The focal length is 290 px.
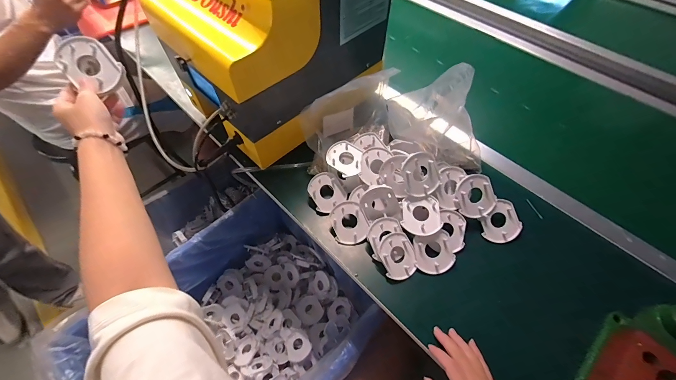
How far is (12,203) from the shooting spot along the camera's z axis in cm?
143.3

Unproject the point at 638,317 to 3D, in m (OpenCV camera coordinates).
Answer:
(0.436, 0.185, 0.421)

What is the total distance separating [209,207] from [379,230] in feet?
3.076

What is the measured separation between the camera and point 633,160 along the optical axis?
87.5 cm

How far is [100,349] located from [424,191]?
0.422m

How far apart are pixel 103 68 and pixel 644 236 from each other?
154.1cm

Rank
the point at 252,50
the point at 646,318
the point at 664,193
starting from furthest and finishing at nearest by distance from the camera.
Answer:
1. the point at 664,193
2. the point at 646,318
3. the point at 252,50

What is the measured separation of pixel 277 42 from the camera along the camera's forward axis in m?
0.387

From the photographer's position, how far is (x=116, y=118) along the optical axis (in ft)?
1.339

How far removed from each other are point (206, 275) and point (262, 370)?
0.882ft

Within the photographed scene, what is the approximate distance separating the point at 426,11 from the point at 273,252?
0.944 meters

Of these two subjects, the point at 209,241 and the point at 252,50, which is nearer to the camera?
the point at 252,50

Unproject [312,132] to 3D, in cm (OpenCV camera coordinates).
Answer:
(-4.7, -10.5, 53.3)

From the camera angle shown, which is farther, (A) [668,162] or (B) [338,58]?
(A) [668,162]

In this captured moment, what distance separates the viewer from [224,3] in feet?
1.325

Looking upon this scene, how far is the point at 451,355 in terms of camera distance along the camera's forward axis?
376mm

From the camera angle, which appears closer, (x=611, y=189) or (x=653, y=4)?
(x=611, y=189)

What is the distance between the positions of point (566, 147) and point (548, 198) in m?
0.682

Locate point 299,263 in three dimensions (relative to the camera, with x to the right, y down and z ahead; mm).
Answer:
(-102, 195, 771)

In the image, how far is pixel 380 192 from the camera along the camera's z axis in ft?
1.508

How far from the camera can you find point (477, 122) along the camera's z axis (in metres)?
1.310

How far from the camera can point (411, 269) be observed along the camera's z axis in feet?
1.497

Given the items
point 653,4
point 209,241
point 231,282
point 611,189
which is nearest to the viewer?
point 209,241
